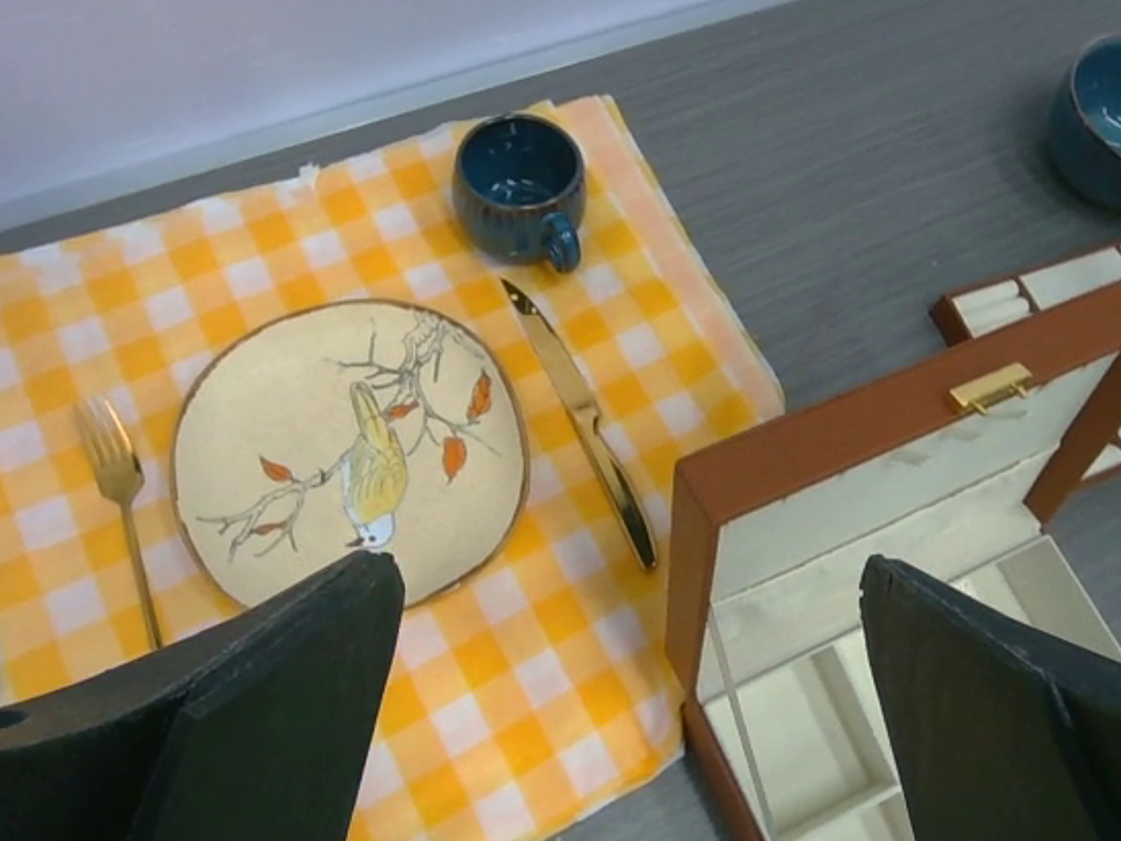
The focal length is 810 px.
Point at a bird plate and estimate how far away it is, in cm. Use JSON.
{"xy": [354, 424], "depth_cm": 47.7}
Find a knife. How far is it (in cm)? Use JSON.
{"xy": [569, 383], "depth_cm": 51.0}
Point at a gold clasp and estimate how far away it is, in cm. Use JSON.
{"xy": [1005, 383], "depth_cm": 28.4}
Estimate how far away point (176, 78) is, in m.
0.510
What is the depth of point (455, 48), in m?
0.590
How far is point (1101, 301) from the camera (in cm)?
31.2
